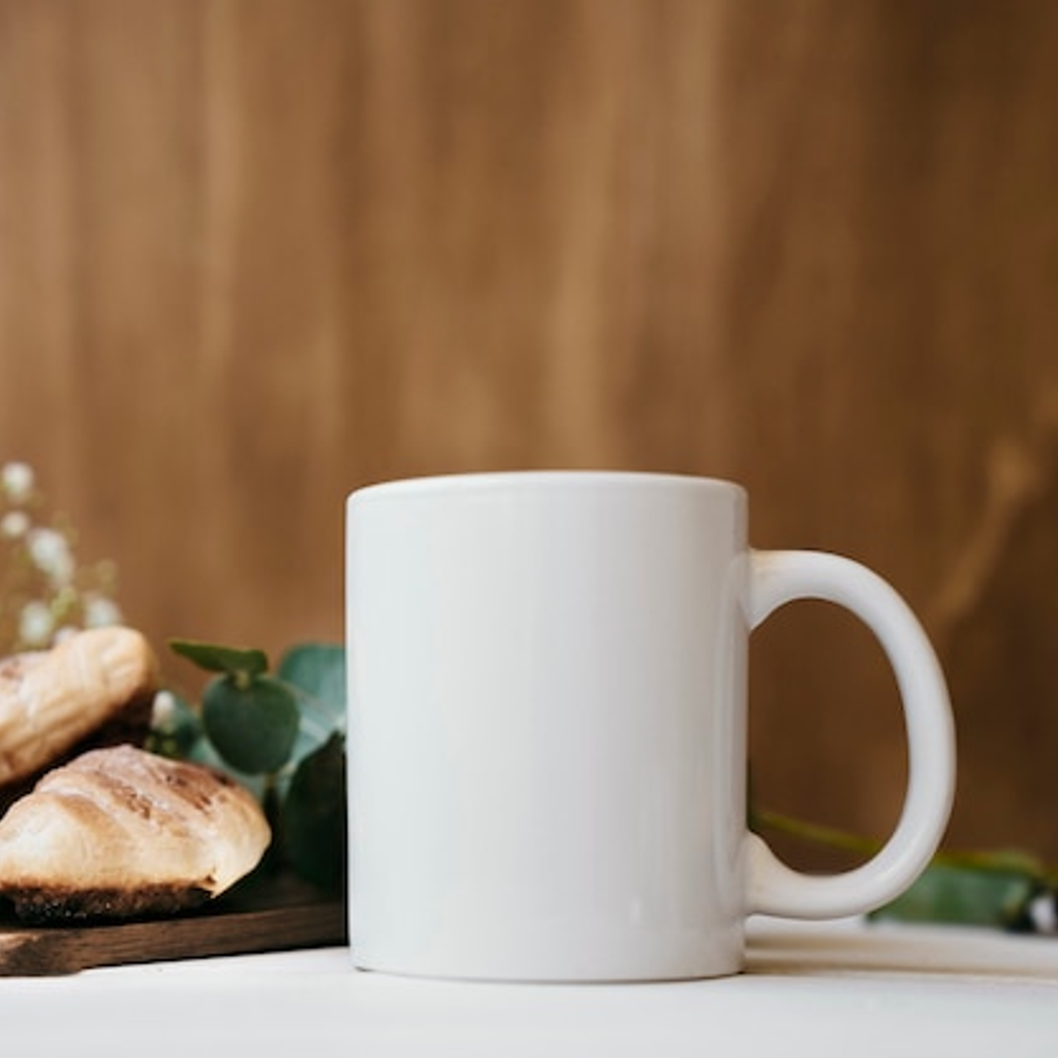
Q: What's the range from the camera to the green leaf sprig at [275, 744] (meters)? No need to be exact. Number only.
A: 0.69
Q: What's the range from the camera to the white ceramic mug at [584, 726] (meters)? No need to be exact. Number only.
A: 0.57
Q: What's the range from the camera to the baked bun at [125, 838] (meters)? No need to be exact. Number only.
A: 0.59
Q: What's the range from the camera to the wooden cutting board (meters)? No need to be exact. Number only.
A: 0.58
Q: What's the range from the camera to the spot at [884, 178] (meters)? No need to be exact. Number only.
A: 1.00
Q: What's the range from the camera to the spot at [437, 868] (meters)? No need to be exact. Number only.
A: 0.58
